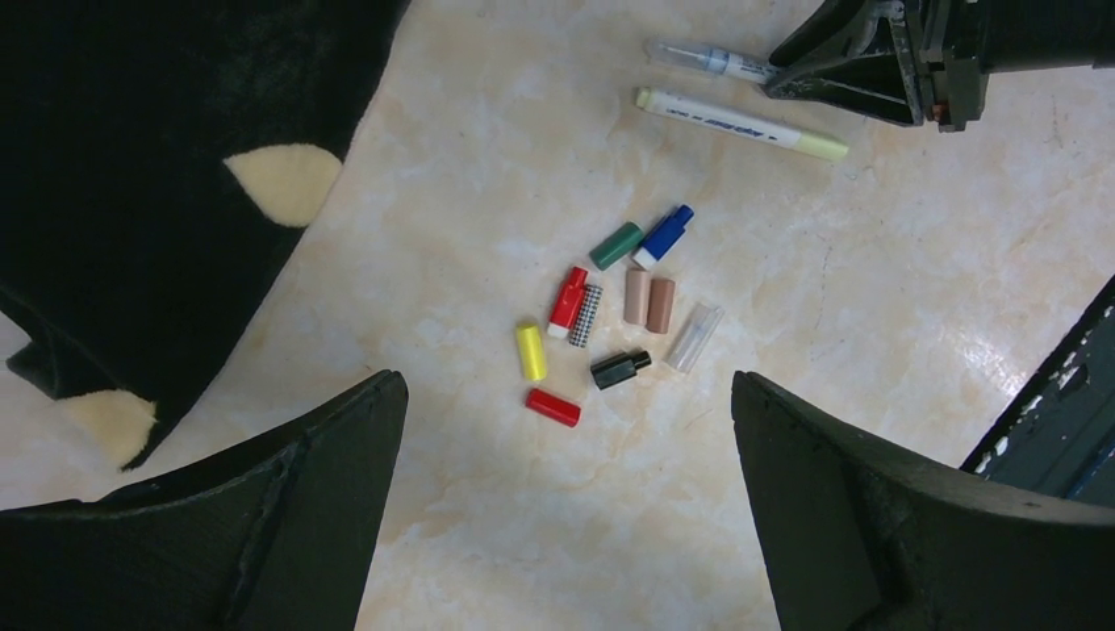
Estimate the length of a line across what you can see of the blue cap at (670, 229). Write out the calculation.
True size ≈ 3.4 cm
Endpoints: (649, 252), (690, 208)
Size in the image = sqrt((690 - 649)^2 + (252 - 208)^2) = 60 px
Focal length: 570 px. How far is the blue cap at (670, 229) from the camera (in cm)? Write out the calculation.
Depth = focal length * true size / size in the image = 570 * 3.4 / 60 = 32.3 cm
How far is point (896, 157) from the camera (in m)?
0.331
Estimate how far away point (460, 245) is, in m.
0.312
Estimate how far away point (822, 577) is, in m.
0.095
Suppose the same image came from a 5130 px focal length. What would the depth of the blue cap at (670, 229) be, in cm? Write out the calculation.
Depth = focal length * true size / size in the image = 5130 * 3.4 / 60 = 290.7 cm
